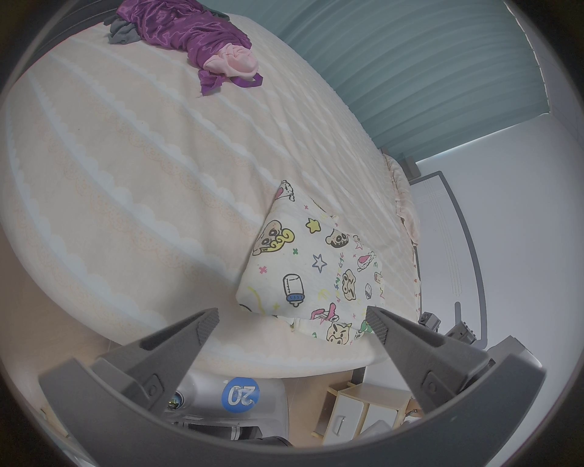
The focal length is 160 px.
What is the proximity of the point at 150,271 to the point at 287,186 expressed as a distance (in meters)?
0.196

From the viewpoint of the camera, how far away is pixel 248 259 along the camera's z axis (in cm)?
17.7

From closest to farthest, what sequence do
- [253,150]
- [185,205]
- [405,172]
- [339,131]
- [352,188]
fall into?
[185,205], [253,150], [352,188], [339,131], [405,172]

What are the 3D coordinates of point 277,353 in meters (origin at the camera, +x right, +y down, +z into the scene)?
(-0.017, 0.152, 0.170)

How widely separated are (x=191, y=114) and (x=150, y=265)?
20.6 cm

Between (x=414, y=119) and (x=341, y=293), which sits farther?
(x=414, y=119)

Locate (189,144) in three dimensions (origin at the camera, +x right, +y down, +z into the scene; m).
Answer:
(-0.126, -0.110, 0.159)

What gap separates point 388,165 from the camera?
1104mm

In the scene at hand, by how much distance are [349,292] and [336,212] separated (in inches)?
7.07

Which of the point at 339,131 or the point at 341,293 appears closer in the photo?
the point at 341,293

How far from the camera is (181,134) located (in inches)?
6.02

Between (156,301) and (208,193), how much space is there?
12.4 cm

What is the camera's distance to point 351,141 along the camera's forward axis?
0.613 meters

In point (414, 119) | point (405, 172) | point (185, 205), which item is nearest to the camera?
point (185, 205)

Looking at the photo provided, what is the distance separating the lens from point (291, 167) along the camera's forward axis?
0.901 feet

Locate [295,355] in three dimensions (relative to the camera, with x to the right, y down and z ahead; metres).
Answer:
(0.007, 0.170, 0.185)

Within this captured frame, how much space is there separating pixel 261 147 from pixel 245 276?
20.6 centimetres

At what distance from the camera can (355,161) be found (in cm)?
53.6

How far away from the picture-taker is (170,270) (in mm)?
122

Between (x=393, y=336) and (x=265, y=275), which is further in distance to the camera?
(x=265, y=275)

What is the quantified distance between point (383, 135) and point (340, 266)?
174.6 cm

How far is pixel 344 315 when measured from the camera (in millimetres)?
201

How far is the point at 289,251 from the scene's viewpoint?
0.551ft
